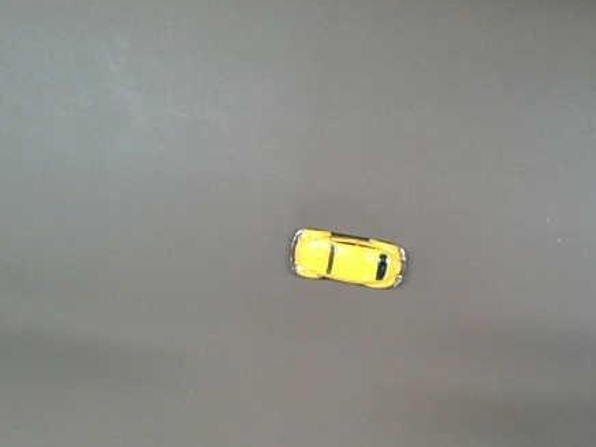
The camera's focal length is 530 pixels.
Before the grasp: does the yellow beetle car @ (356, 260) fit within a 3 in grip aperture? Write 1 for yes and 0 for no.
1
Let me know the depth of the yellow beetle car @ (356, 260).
~0.502 m
